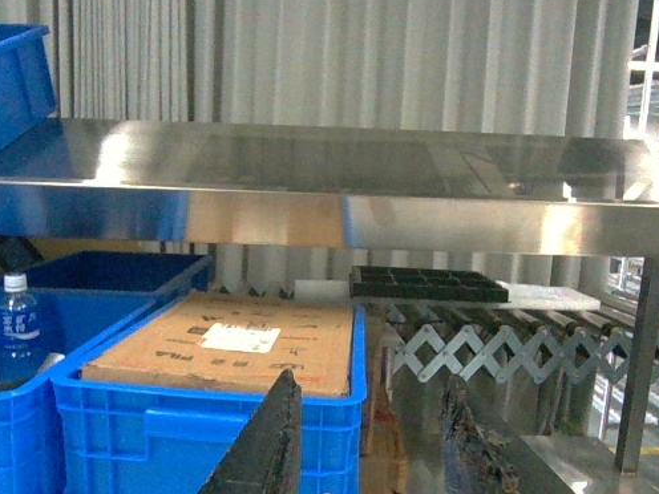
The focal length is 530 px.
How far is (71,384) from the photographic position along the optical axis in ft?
1.662

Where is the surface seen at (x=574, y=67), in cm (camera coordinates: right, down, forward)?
(95.2, -70.0, 211.5)

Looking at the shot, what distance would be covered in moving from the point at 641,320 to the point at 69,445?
1.221 m

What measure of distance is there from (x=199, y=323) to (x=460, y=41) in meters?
1.735

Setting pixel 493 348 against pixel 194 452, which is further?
pixel 493 348

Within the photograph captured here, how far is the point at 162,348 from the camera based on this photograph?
0.644 meters

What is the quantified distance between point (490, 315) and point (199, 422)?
124.2cm

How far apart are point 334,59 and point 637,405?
1534 millimetres

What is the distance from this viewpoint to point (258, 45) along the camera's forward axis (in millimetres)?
2047

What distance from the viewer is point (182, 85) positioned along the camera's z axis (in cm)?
200.8

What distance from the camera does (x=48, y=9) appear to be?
1955 mm

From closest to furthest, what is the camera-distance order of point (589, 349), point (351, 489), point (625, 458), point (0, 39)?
point (351, 489) → point (0, 39) → point (625, 458) → point (589, 349)

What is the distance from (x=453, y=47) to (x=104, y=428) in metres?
1.949

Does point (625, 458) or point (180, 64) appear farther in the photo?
point (180, 64)

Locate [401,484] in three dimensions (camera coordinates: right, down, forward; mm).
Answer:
(85, 279, 613)

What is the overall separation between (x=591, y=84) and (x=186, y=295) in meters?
1.863

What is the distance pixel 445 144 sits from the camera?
41.86 inches

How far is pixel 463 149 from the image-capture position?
1.048 metres

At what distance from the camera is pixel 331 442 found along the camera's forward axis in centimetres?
45.9

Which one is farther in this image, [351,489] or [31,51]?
[31,51]

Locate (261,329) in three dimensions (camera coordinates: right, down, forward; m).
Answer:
(-0.097, 0.118, 0.745)

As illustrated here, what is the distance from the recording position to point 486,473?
0.081m

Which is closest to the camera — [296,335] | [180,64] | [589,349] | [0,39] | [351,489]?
[351,489]
